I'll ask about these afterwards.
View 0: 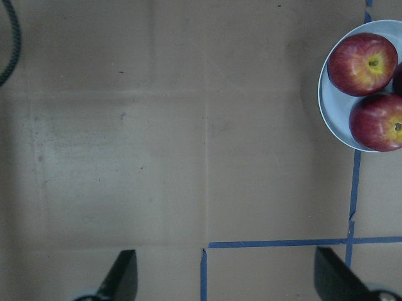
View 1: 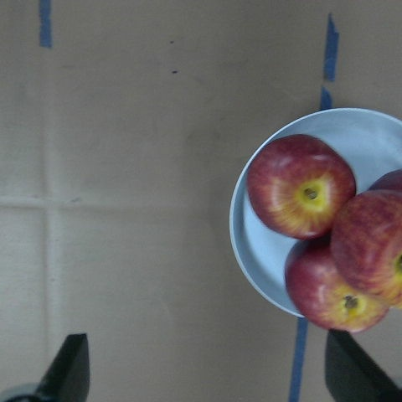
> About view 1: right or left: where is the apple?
Right
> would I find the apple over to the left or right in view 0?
Right
